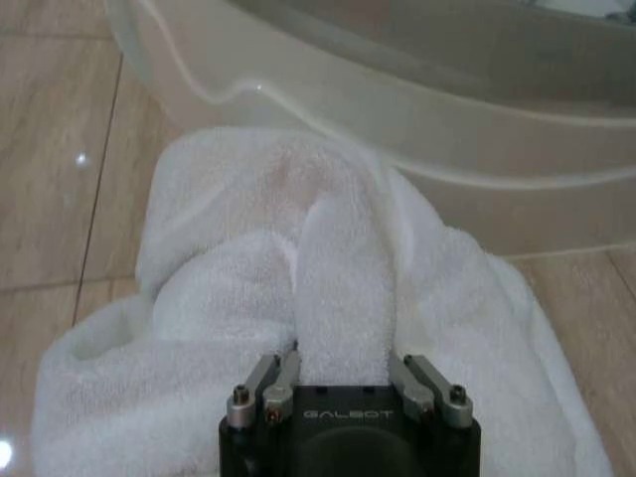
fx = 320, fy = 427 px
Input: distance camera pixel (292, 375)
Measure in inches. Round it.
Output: 6 inches
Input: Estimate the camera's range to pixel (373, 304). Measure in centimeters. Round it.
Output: 17 centimeters
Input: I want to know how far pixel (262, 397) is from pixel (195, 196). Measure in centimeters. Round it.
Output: 13 centimeters
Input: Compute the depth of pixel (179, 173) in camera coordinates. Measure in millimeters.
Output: 231 millimeters
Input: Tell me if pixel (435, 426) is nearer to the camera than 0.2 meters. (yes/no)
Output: Yes
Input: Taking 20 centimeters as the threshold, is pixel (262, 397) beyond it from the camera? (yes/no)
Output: No
